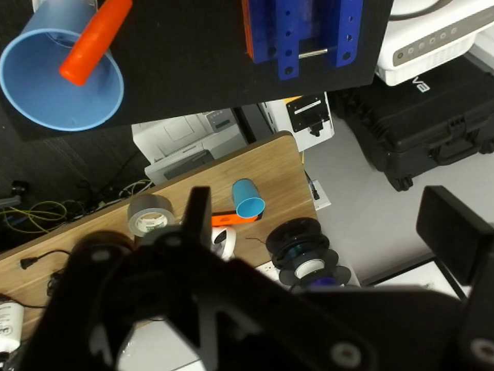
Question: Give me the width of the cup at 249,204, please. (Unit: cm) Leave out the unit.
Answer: 7.0

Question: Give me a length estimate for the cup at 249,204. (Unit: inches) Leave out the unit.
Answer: 4.2

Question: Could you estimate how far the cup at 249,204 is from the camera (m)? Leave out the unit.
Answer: 1.031

